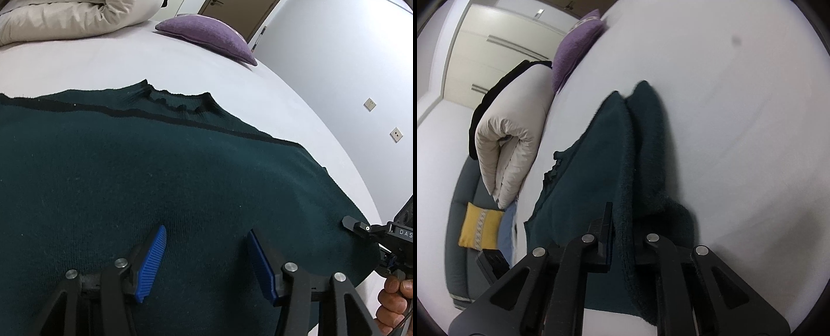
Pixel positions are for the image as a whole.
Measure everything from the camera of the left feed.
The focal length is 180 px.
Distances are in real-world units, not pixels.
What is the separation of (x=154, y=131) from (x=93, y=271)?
0.116 m

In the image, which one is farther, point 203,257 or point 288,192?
point 288,192

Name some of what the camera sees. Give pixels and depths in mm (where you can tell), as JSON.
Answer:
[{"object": "purple cushion", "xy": [210, 35], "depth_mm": 523}, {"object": "white bed", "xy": [88, 61], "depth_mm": 208}, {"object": "dark green sweater", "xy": [147, 172], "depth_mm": 120}, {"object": "folded beige duvet", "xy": [74, 11]}]

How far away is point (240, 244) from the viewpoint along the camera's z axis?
11.7cm

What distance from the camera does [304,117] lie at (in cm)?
51.4

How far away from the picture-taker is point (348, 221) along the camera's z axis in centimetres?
18.2

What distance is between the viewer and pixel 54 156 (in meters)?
0.091

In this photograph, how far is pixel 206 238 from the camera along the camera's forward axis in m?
0.112

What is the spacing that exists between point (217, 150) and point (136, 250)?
0.379 feet

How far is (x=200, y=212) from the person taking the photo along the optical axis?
0.397 feet

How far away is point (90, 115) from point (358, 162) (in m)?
1.500

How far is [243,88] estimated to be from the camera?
0.392m

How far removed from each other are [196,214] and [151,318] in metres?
0.074

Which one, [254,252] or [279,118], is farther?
[279,118]

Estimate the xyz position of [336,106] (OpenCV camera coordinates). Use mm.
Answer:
(1082, -543, 1145)

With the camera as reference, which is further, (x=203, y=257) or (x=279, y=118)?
(x=279, y=118)

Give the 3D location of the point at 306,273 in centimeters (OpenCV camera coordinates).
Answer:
(4.6, 4.7, 6.1)

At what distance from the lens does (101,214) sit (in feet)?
0.305
